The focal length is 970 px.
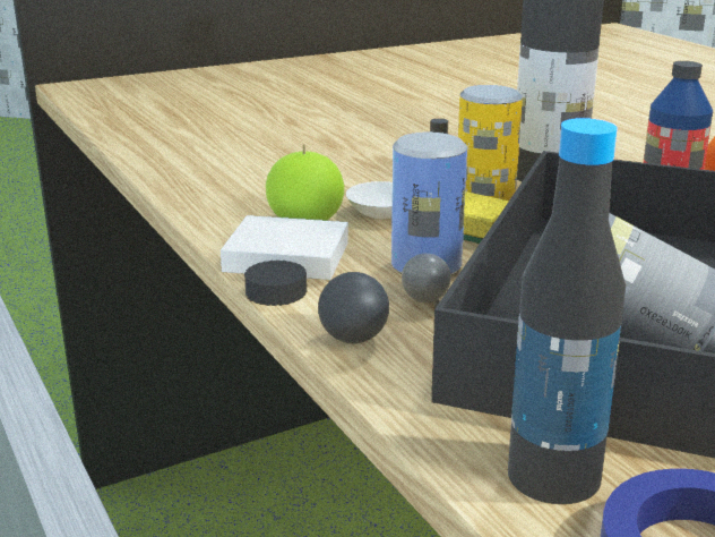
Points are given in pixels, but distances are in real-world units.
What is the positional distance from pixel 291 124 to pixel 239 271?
0.482m

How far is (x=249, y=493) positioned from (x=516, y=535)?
131.6cm

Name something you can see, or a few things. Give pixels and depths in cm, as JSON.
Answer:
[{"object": "bottle", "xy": [680, 120], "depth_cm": 99.2}, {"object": "ball", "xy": [353, 307], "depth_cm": 74.1}, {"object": "cap", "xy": [275, 282], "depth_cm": 83.3}]

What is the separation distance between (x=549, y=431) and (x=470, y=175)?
49.8 centimetres

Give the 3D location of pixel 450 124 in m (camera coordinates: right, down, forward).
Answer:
(0.129, -0.200, 1.335)

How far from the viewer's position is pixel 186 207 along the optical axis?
3.430 feet

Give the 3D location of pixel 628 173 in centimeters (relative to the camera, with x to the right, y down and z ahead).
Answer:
(27.1, -9.5, 95.7)

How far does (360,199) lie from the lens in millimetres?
1041

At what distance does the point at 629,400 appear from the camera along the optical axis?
2.089ft

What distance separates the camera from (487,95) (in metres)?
1.000

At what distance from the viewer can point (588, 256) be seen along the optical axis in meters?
0.529

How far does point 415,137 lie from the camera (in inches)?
34.11

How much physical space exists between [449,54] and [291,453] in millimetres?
830

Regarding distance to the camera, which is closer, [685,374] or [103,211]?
[685,374]

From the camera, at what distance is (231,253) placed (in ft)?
2.910

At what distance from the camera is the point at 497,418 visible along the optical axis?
2.218 feet
